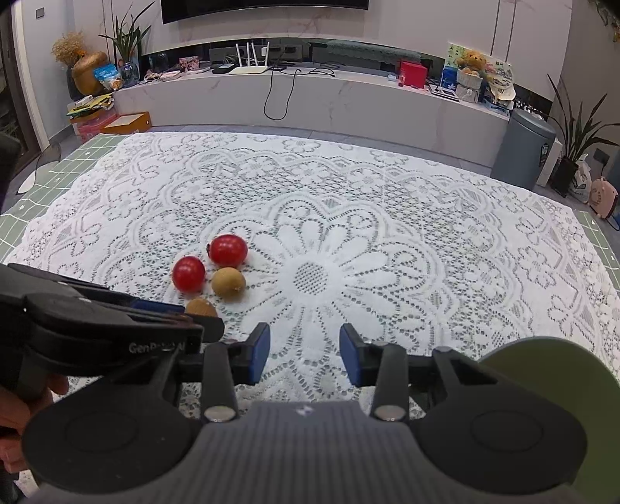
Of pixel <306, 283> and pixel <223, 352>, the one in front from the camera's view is pixel <223, 352>.
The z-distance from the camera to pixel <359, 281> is 25.5 cm.
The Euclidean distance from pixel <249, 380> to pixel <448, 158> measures 157.0 cm.
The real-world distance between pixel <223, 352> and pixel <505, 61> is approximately 187.6 cm.
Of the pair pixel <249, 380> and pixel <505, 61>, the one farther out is pixel <505, 61>.
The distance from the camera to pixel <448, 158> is 133.1 cm.
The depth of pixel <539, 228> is 32.2 cm.
